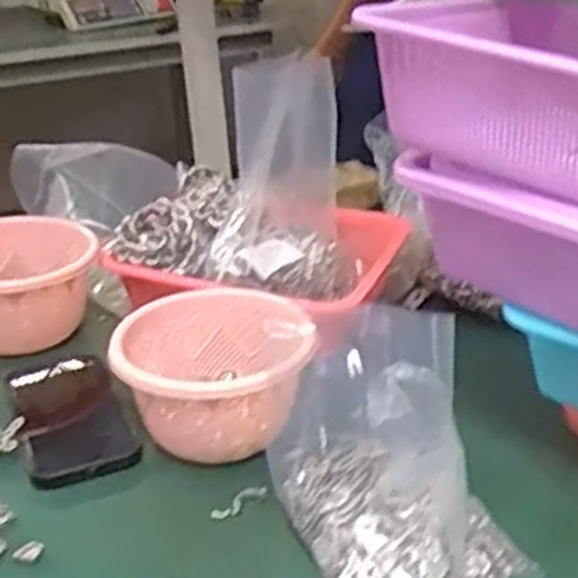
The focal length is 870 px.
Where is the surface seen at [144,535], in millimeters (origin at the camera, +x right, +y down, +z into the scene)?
(-95, 164, 589)

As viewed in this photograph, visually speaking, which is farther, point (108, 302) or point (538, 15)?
point (108, 302)

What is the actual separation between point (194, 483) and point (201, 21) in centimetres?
51.0

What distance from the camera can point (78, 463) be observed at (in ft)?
2.117

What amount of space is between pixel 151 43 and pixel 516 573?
145.2cm

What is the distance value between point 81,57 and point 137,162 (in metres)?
0.878

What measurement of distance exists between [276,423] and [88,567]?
160 mm

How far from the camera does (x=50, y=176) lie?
0.917m

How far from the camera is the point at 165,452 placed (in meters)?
0.671

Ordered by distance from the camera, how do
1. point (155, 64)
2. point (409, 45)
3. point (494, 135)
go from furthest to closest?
point (155, 64)
point (494, 135)
point (409, 45)

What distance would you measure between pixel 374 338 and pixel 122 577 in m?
0.220

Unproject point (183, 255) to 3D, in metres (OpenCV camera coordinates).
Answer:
(-0.100, -0.032, 0.838)

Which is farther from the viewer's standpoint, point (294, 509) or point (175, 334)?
point (175, 334)

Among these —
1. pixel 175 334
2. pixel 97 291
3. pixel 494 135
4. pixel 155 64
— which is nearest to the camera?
pixel 494 135

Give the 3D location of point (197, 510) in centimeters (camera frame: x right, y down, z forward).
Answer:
(-6.3, 15.3, 60.9)

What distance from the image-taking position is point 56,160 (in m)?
0.922

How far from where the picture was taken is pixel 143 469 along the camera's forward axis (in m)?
0.652

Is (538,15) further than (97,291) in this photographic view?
No

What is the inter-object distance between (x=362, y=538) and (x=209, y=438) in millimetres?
151

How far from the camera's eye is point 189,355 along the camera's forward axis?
2.376ft

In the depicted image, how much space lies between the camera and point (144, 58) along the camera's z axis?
71.50 inches

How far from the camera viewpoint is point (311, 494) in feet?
1.865

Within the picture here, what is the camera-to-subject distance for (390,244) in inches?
32.08
